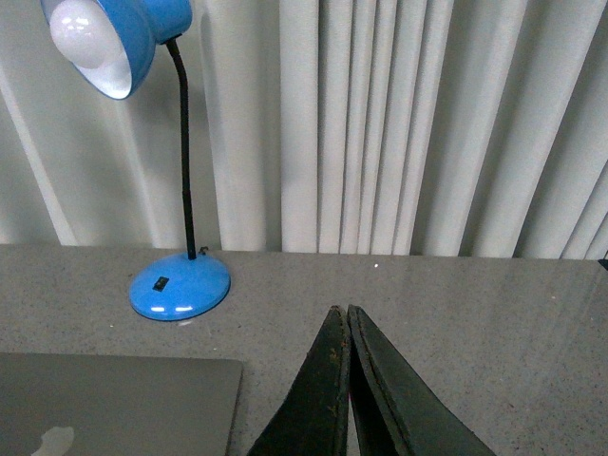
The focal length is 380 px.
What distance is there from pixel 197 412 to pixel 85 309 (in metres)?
0.249

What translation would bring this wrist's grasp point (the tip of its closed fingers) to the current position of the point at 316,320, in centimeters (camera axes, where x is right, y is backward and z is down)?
(0.8, -39.5, 9.3)

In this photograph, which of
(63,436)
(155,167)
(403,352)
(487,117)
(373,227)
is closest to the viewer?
(63,436)

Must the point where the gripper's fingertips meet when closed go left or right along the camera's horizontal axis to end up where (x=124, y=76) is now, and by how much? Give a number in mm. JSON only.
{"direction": "left", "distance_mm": 184}

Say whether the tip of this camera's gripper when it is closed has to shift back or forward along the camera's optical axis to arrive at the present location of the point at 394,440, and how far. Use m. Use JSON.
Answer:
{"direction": "back", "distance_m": 0.037}

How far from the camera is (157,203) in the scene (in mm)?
596

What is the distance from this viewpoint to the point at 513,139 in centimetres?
53.8

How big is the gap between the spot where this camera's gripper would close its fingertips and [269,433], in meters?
0.044

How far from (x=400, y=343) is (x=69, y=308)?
441 millimetres

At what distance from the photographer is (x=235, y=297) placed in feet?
1.752

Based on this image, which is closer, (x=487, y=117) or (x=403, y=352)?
(x=403, y=352)

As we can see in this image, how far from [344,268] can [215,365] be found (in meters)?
0.258

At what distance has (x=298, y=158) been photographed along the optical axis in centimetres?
53.9

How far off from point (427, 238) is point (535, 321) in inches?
8.17

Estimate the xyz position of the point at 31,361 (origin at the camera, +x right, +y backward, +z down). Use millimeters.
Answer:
(-307, -422, 145)

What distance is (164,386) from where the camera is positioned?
395 mm

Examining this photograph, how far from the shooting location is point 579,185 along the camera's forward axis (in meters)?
0.547

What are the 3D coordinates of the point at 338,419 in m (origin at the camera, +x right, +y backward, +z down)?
(0.006, -0.063, 0.031)

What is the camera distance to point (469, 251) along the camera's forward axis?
65.2cm

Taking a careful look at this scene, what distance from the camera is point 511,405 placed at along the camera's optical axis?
38.8 centimetres

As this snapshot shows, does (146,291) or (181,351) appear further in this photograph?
(146,291)

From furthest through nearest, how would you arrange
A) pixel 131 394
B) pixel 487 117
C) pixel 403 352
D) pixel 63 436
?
pixel 487 117 > pixel 403 352 > pixel 131 394 > pixel 63 436

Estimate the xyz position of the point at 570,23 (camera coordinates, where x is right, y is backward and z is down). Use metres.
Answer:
(0.312, -0.441, -0.246)

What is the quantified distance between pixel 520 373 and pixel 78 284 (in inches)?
23.59

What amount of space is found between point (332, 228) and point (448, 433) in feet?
1.804

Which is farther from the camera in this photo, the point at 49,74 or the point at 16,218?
the point at 16,218

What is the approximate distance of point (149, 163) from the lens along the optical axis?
1.836 ft
